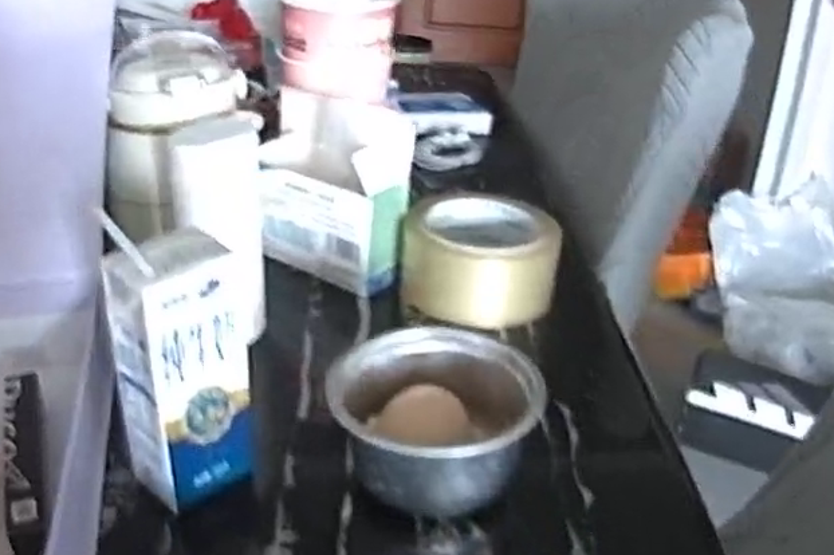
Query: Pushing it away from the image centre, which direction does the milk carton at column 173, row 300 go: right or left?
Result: left
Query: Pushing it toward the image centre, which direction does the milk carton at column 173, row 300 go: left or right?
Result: right
